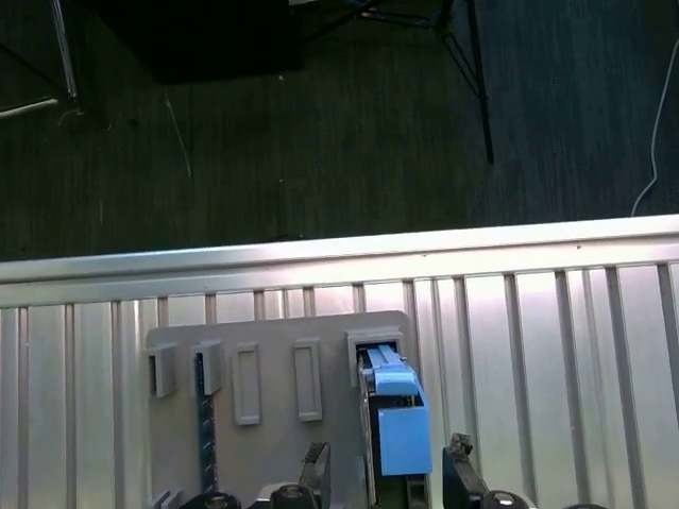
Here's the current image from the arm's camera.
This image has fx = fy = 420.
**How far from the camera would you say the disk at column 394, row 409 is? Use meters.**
Close to 0.175 m.

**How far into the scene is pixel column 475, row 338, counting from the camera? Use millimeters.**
Pixel column 475, row 338 sits about 326 mm away.

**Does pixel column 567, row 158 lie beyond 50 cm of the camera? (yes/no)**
yes

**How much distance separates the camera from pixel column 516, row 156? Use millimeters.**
Somewhere near 1148 mm.

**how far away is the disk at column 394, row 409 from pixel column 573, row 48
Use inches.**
About 53.0 in.

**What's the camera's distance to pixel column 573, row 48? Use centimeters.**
Depth: 117.4 cm.

